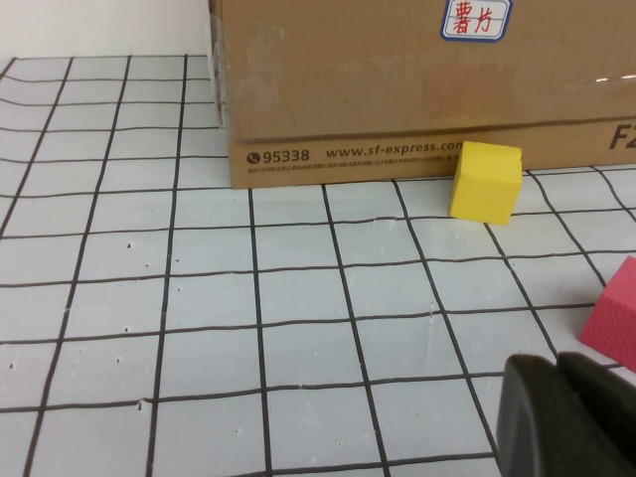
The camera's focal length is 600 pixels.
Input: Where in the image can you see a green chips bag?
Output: Green chips bag not found
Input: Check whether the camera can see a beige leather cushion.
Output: No
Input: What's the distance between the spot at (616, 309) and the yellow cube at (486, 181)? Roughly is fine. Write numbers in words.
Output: Eleven centimetres
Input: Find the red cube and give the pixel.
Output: (615, 316)
